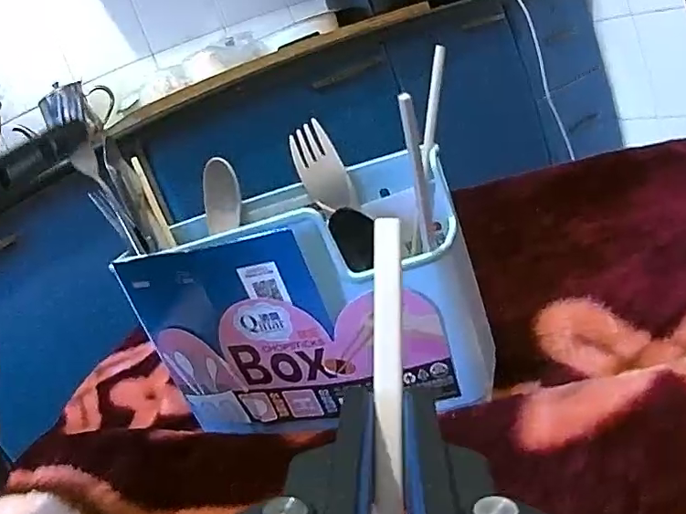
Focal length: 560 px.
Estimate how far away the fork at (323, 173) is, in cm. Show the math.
Physical span ~ 5.1 cm
Edge pixels: (298, 129), (342, 207)
Span in pixels = sqrt((342 - 298)**2 + (207 - 129)**2) = 90 px
Distance from the camera = focal length * physical span / span in pixels = 560 * 5.1 / 90 = 31.7 cm
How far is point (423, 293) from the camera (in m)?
0.252
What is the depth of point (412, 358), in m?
0.265
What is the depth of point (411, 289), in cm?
25.1
